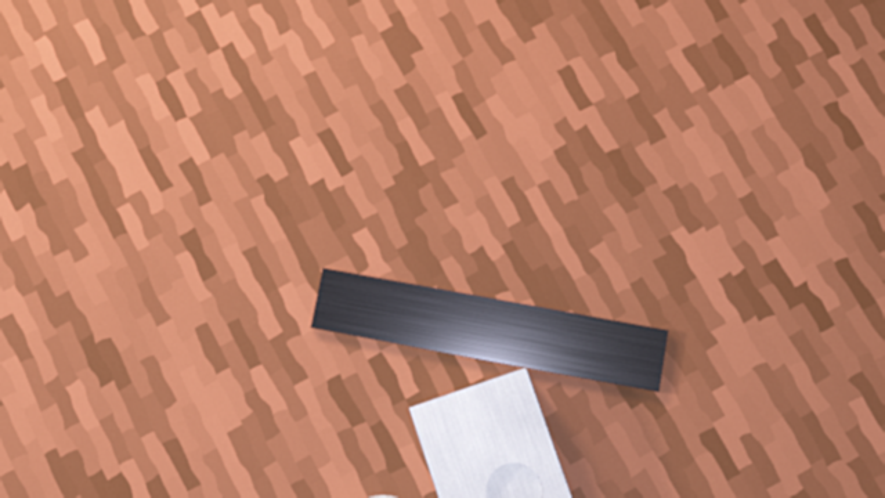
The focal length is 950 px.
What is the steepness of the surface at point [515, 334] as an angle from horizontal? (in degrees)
Roughly 0°.
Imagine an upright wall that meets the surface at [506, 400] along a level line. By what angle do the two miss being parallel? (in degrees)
Roughly 90°.
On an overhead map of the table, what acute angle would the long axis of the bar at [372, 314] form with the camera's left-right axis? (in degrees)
Roughly 11°.
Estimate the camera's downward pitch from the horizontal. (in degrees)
Roughly 81°.
